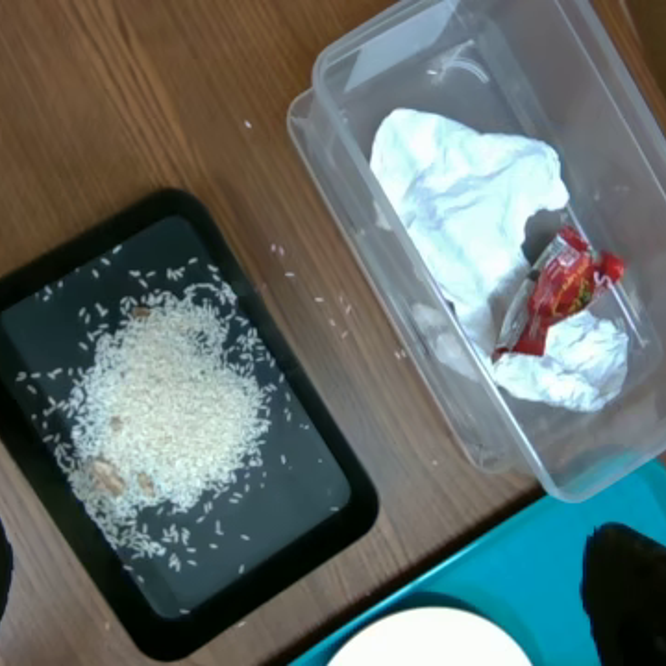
The depth of the black tray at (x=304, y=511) is 17.3 inches.
